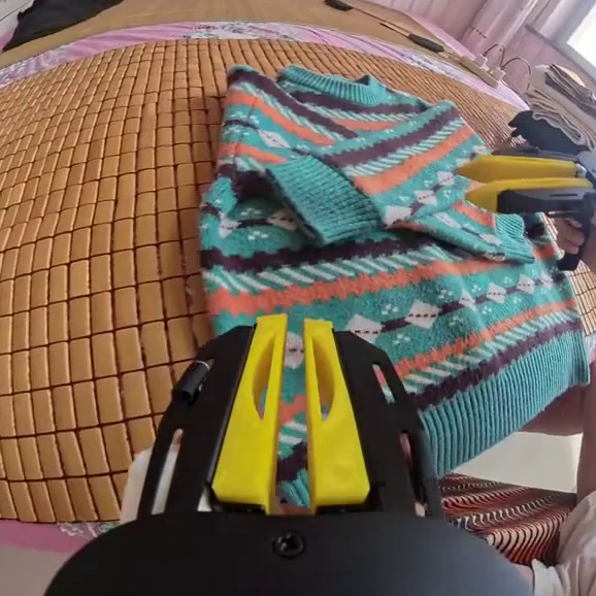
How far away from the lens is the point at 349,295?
0.907ft

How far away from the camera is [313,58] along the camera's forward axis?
533mm

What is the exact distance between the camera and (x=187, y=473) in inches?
2.34

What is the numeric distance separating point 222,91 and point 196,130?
0.412 ft

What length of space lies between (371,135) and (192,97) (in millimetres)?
287

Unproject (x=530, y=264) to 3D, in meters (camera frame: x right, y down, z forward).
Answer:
(0.372, -0.059, 0.375)

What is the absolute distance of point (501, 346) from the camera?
296mm

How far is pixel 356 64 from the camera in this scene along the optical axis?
571 mm

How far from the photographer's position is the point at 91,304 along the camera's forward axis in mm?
231

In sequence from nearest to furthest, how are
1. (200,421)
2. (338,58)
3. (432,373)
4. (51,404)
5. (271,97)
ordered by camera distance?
(200,421) → (51,404) → (432,373) → (271,97) → (338,58)

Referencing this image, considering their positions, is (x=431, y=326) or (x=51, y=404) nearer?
(x=51, y=404)

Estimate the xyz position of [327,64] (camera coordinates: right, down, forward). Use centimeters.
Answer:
(6.5, -52.5, 53.0)

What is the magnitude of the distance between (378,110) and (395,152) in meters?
0.132

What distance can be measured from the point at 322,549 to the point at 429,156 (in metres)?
0.500

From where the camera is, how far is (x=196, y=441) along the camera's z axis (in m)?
0.067

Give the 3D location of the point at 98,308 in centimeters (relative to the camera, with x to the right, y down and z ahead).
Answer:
(-18.5, 0.8, 23.1)

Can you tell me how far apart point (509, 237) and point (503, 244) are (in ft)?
0.122

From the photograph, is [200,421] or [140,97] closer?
[200,421]

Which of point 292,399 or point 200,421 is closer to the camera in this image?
point 200,421

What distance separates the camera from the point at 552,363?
31.3 centimetres

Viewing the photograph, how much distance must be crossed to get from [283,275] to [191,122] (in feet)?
0.922

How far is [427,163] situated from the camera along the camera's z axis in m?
0.396

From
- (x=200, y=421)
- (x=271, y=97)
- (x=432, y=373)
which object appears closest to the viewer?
(x=200, y=421)
